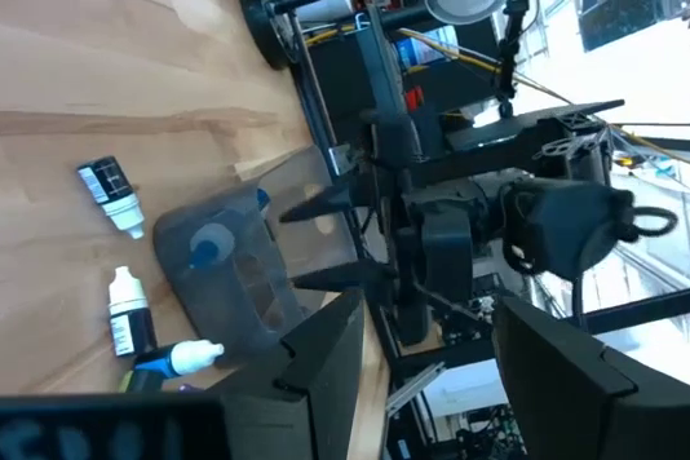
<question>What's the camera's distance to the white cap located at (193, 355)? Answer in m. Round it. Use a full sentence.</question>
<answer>From where the picture was taken, the white cap located at (193, 355) is about 0.19 m away.</answer>
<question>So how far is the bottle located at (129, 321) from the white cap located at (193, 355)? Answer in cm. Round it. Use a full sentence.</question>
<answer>A straight line from the bottle located at (129, 321) to the white cap located at (193, 355) would be 3 cm long.</answer>
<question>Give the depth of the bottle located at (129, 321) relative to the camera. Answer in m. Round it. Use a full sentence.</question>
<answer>From the viewpoint of this photo, the bottle located at (129, 321) is 0.18 m away.</answer>
